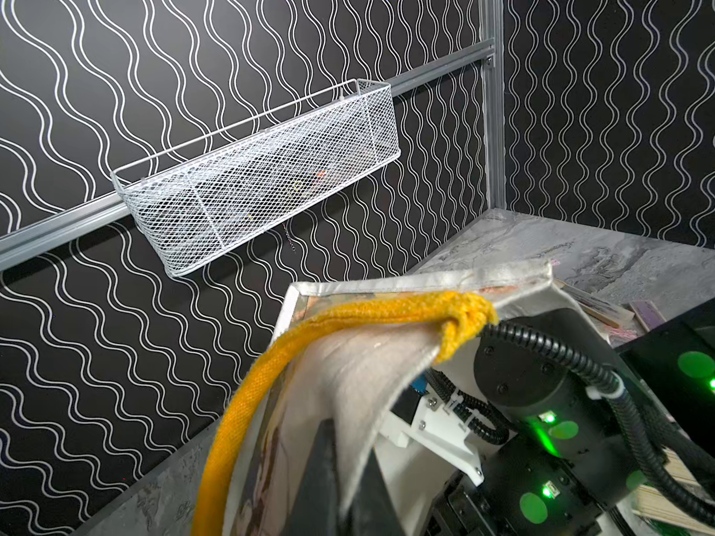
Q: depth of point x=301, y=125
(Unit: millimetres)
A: That's 393 millimetres.
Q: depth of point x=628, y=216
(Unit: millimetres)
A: That's 643 millimetres.
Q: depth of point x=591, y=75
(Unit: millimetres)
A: That's 569 millimetres.
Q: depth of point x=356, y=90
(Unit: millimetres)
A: That's 536 millimetres.
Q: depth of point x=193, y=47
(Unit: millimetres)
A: That's 394 millimetres.
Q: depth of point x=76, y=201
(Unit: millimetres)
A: That's 373 millimetres.
